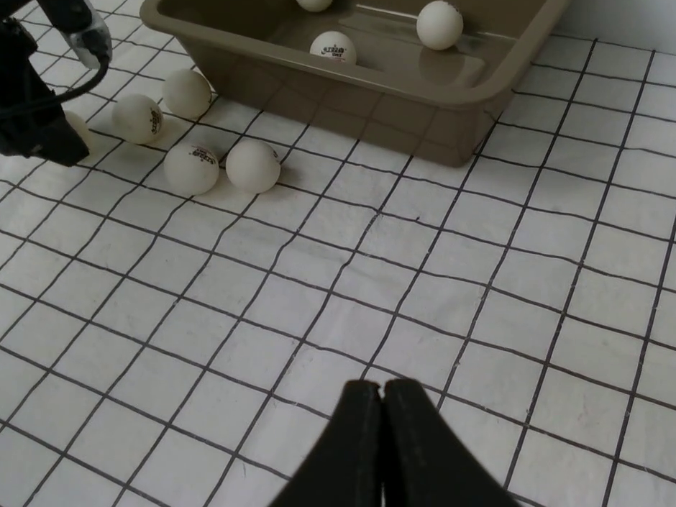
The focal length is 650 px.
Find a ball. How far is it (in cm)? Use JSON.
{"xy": [439, 24], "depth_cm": 57.0}
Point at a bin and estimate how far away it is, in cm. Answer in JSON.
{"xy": [417, 101], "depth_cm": 44.7}
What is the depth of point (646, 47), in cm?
56.4
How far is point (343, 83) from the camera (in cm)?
46.9
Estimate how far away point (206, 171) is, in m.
0.496
